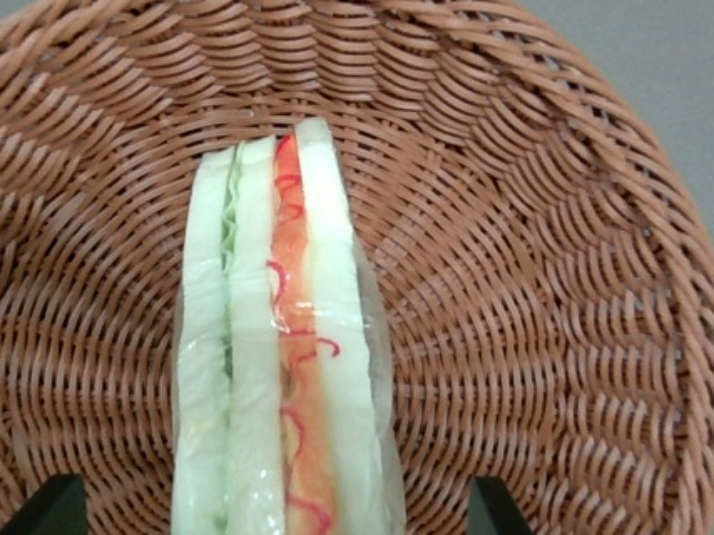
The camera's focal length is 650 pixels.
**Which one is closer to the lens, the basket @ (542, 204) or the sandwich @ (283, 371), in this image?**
It's the sandwich.

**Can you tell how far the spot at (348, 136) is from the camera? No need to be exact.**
The depth is 24 centimetres.

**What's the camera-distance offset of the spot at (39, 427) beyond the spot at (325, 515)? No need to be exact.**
11 centimetres behind.

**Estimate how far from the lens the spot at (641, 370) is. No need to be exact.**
22 centimetres.

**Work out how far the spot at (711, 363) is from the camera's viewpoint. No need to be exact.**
Looks like 21 centimetres.

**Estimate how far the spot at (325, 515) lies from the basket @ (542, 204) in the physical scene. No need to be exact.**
Close to 14 centimetres.

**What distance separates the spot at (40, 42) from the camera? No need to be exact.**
The spot at (40, 42) sits about 19 centimetres away.

